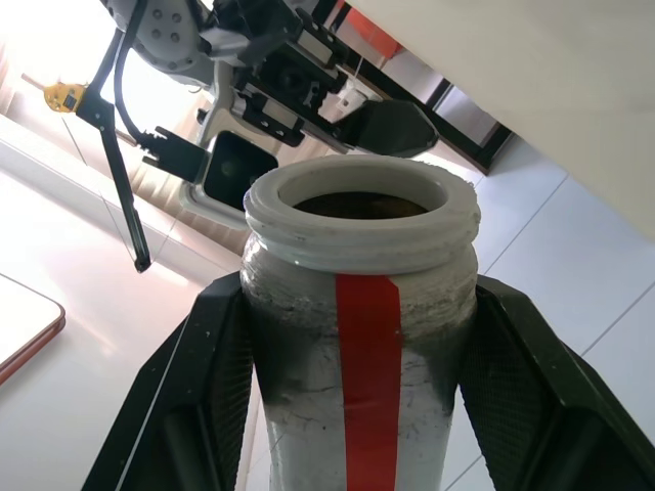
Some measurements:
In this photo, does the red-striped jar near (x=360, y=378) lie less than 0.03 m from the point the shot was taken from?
nope
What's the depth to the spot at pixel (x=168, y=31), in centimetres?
22.9 cm
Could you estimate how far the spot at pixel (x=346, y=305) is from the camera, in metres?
0.065 m
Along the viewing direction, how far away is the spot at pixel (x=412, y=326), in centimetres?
6.7 cm
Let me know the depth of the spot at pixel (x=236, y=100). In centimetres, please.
20.8 cm
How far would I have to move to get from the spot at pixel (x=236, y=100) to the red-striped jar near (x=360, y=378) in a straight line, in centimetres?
17.8 cm
